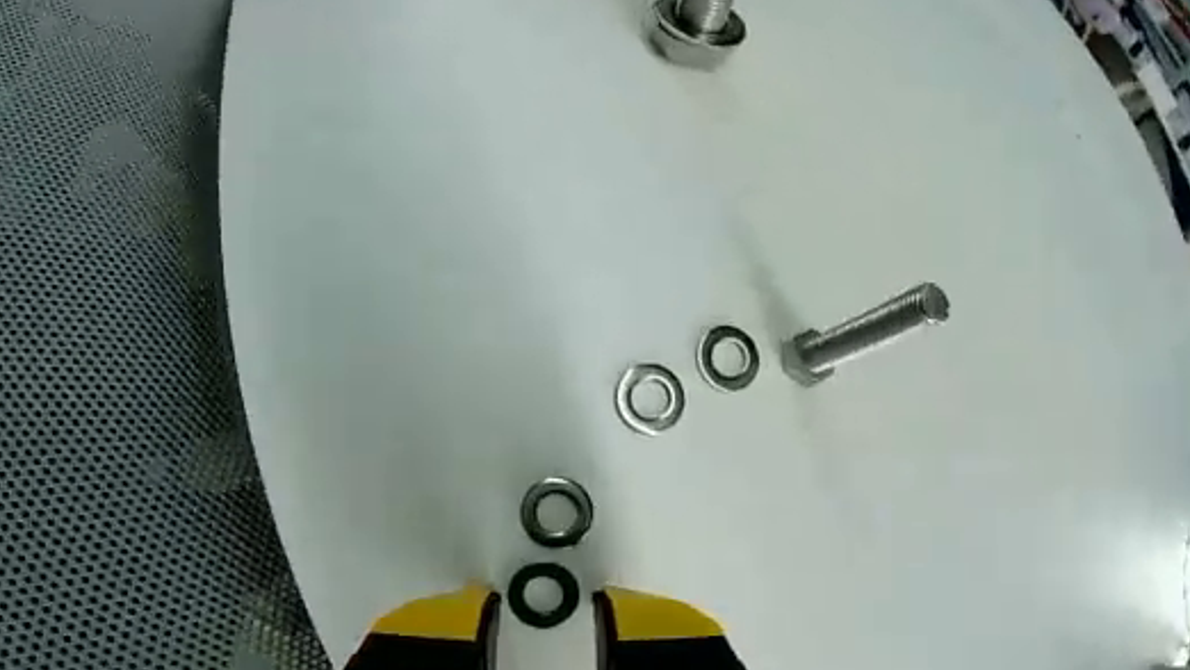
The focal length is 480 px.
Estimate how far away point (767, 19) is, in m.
0.159
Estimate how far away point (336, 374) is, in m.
0.136
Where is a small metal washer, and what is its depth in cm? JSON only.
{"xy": [639, 374], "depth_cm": 13.4}
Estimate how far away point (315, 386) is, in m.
0.136
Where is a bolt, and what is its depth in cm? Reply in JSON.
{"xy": [812, 356], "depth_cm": 12.3}
